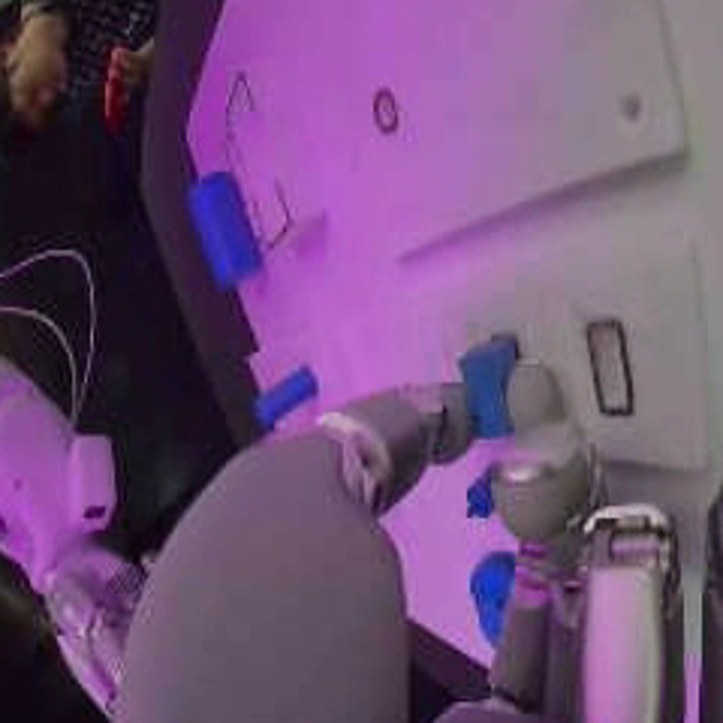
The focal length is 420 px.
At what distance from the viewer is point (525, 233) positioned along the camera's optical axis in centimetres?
11.5

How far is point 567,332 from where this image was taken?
0.108 m

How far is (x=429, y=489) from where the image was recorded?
0.213m

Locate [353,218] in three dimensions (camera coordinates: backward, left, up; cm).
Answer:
(-18.0, 0.5, 5.0)

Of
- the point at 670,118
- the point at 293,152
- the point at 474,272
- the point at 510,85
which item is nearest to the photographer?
the point at 670,118

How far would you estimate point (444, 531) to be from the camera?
0.220 metres

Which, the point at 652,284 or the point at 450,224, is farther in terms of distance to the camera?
the point at 450,224

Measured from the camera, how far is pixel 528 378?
11.5 centimetres

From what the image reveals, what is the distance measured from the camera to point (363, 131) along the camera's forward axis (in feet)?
0.500

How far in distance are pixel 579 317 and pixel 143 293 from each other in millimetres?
669

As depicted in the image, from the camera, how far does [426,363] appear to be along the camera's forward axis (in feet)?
0.556

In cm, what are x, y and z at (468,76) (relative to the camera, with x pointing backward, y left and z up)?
(-10.8, -2.6, 6.7)

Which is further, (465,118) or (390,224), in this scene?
(390,224)

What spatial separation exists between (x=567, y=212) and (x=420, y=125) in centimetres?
5.4

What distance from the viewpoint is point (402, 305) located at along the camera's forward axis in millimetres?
173

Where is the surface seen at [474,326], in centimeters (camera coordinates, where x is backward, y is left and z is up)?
(-14.0, -3.9, 1.0)

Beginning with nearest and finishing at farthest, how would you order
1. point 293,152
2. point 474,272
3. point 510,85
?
point 510,85
point 474,272
point 293,152

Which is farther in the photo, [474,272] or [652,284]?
[474,272]

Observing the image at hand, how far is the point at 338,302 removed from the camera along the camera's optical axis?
0.216 meters

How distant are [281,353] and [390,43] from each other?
0.207 metres

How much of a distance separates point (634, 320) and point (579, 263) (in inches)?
0.77

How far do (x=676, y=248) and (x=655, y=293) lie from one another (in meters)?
0.011

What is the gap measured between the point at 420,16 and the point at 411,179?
0.144ft
